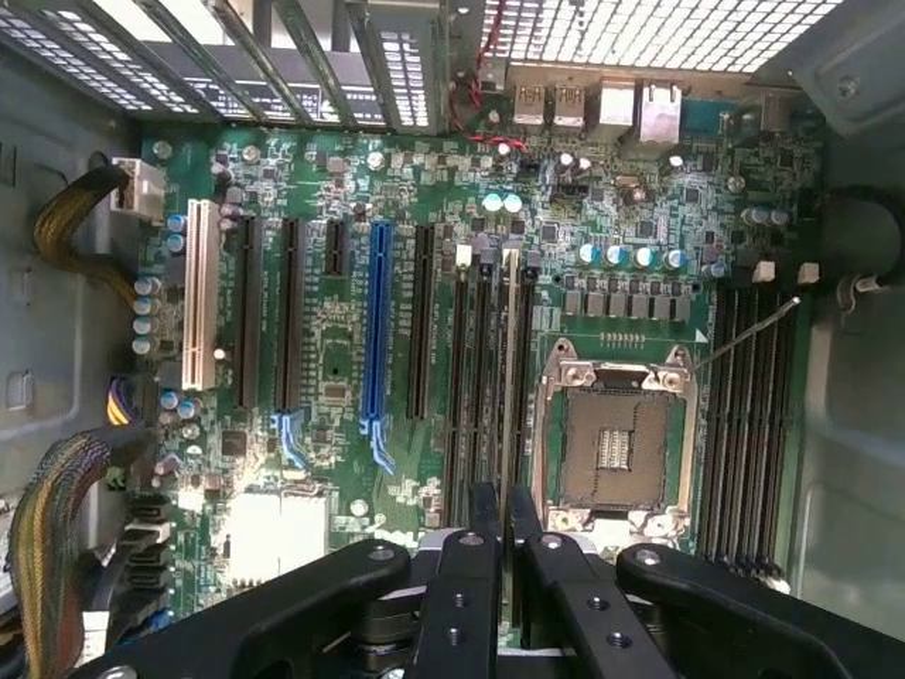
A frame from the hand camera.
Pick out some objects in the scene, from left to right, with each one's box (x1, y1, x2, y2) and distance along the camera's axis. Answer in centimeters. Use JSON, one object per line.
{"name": "green computer motherboard", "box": [141, 102, 820, 617], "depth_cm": 25.9}
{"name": "red wire", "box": [450, 0, 527, 151], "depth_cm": 23.6}

